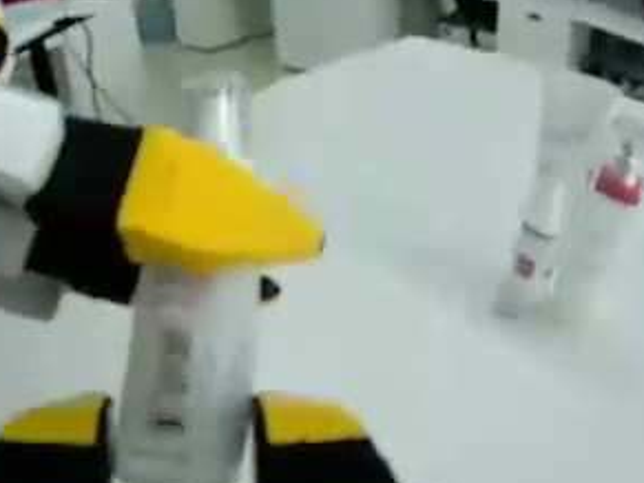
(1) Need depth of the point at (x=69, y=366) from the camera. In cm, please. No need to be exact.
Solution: 29 centimeters
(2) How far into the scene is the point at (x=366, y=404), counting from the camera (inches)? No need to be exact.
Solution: 11 inches
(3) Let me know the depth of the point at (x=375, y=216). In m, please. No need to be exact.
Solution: 0.46 meters
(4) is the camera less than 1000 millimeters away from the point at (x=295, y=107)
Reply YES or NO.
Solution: YES
